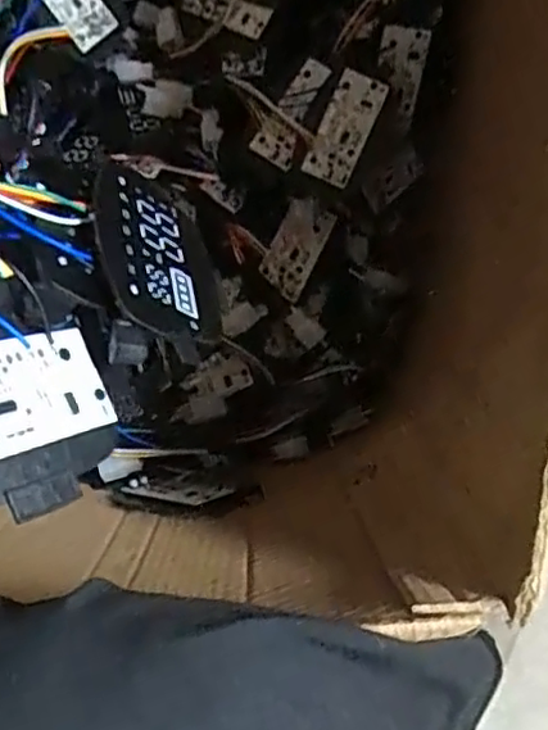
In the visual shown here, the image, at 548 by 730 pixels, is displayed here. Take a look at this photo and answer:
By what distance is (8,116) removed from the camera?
636 millimetres

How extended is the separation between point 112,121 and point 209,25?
10.8cm

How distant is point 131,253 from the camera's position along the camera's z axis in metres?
0.31

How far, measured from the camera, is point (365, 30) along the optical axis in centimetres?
60.2

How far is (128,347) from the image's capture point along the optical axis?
0.29 metres

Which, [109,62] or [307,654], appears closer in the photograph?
[307,654]

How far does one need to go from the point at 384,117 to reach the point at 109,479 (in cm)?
34.2

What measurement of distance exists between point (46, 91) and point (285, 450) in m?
0.34

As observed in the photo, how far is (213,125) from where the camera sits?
61.0 centimetres

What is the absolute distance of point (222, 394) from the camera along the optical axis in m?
0.61

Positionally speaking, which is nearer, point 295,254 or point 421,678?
point 421,678

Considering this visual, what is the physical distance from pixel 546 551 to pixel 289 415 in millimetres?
355

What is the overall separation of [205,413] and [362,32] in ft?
1.04

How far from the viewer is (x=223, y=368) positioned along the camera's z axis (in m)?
0.61

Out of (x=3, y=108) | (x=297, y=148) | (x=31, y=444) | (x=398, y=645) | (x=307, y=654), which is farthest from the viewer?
(x=3, y=108)

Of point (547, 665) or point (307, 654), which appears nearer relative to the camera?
point (307, 654)

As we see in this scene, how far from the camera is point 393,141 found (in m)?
0.62

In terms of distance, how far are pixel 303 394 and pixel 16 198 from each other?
0.36m

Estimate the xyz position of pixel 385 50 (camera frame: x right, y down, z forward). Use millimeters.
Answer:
(83, -235, 591)

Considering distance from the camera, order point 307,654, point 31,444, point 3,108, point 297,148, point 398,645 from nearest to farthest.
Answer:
point 307,654 < point 31,444 < point 398,645 < point 297,148 < point 3,108

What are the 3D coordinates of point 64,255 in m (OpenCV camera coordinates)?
(-0.079, -0.041, 0.298)

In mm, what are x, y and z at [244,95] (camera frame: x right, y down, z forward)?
(-23, -207, 604)

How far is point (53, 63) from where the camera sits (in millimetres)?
621
